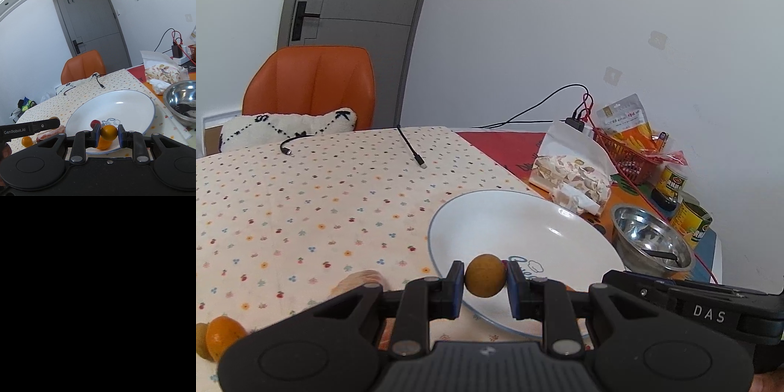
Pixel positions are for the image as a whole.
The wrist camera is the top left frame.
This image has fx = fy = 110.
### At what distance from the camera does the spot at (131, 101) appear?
About 28.4 cm

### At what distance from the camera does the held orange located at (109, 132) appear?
About 12.1 cm

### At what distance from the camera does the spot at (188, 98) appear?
About 20.0 cm

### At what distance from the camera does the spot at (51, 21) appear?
About 141.2 cm

